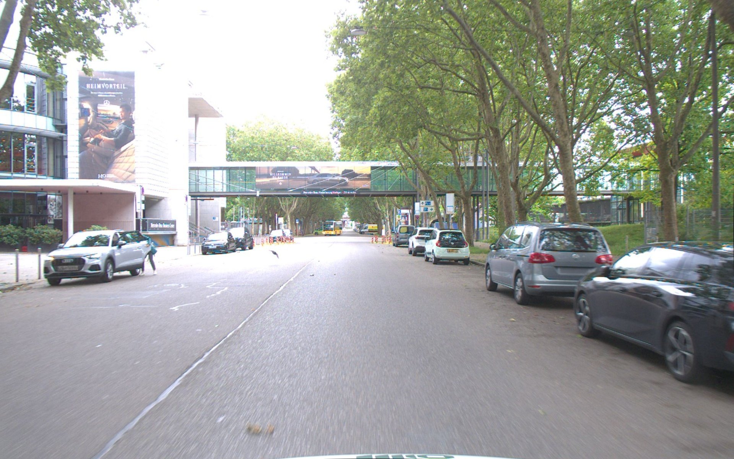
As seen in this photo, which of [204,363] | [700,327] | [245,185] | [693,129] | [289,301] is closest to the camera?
[700,327]

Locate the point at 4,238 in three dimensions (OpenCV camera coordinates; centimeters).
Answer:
(-2437, 78, 4080)

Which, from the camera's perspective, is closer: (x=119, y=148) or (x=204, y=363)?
(x=204, y=363)

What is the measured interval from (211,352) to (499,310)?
6.24m

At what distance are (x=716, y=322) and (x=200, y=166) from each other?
62121mm

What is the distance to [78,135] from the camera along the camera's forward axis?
5002cm

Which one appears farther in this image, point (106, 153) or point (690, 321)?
point (106, 153)

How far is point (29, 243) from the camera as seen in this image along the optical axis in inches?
1611

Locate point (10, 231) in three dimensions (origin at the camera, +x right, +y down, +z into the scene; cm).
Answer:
(-2402, 34, 4086)

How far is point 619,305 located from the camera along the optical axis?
26.8ft

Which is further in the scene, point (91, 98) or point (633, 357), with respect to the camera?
point (91, 98)

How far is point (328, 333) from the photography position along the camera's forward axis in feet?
29.6

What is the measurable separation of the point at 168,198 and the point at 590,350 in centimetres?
5223

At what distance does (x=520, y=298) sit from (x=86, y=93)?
154ft

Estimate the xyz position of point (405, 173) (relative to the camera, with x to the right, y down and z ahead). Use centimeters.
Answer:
(308, -463, 5775)

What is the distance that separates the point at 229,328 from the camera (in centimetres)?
950

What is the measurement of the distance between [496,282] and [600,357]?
8140 mm

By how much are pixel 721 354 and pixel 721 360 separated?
0.20ft

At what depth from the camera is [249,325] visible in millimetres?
9651

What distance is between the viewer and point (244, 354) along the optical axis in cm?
744

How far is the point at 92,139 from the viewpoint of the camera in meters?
50.0

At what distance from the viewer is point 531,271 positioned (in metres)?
12.7

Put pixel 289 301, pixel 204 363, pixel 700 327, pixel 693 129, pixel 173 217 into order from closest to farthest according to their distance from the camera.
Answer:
pixel 700 327
pixel 204 363
pixel 289 301
pixel 693 129
pixel 173 217
